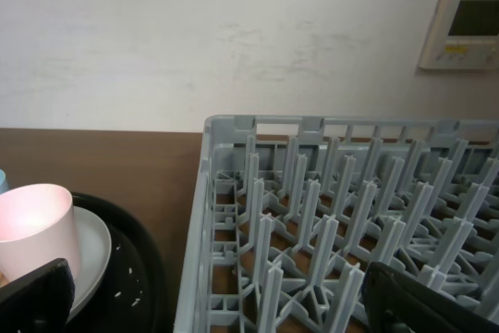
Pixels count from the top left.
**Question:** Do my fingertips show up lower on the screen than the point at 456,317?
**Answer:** No.

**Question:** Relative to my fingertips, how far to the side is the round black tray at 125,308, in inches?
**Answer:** Maybe 3.1 inches left.

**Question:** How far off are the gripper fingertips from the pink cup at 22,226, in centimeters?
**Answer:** About 26.1 centimeters straight-line.

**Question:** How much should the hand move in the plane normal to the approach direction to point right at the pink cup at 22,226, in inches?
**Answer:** Go 7.2 inches left and 3.9 inches down.

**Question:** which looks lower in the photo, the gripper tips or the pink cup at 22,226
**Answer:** In the photo, the gripper tips appear lower than the pink cup at 22,226.

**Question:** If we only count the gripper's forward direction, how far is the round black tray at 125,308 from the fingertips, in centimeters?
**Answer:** 11.5 centimeters from the fingertips.

